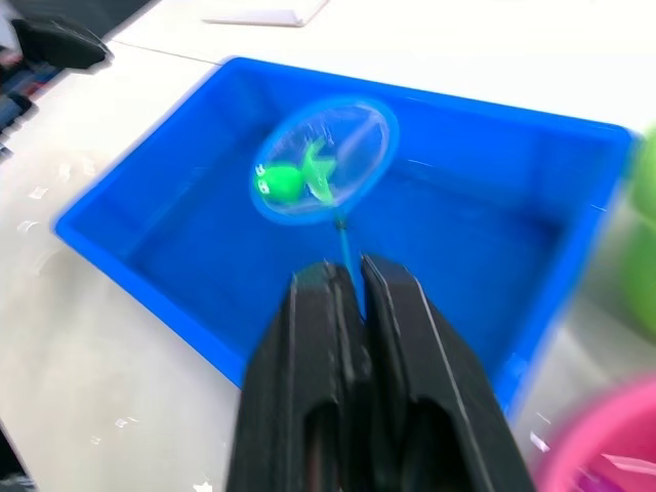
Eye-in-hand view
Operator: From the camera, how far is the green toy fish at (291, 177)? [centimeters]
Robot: 19.0
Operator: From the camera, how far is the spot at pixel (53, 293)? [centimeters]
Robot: 38.3
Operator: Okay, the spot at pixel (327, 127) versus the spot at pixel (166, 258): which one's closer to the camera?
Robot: spot at pixel (327, 127)
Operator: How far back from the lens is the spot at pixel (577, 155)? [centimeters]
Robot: 20.7
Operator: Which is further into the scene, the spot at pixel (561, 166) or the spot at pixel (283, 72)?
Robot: spot at pixel (283, 72)
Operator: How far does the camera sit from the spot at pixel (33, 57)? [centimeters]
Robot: 23.6
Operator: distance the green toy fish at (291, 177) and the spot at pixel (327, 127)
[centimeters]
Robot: 3.1
